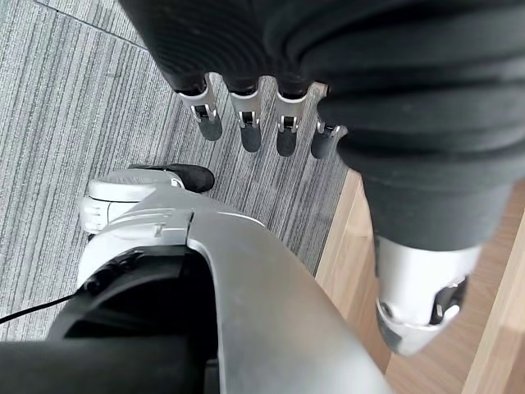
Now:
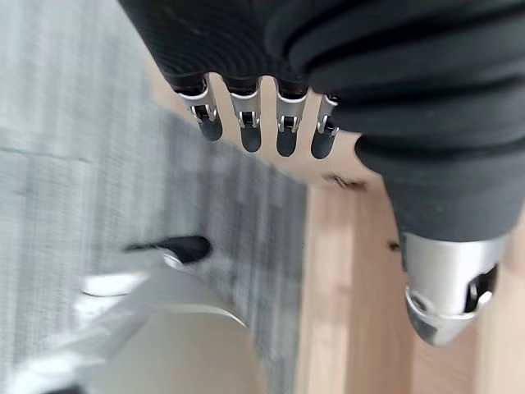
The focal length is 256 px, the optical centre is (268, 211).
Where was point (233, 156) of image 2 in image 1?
hidden
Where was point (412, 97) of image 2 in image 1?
on the gripper
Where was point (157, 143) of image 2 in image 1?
hidden
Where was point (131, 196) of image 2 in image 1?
hidden
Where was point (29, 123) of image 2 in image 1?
hidden
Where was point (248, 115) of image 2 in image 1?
on the gripper
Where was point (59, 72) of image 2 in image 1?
out of view
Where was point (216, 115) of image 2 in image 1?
on the gripper
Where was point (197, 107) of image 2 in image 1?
on the gripper
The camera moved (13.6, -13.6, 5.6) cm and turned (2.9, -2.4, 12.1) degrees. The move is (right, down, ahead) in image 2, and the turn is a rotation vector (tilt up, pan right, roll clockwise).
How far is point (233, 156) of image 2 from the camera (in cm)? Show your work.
Same point in image 1: hidden, so can't triangulate
Depth by eye ≈ 62.8 cm
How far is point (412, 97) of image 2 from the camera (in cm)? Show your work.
Same point in image 1: it moves with the camera, so can't triangulate
Depth by eye ≈ 5.0 cm
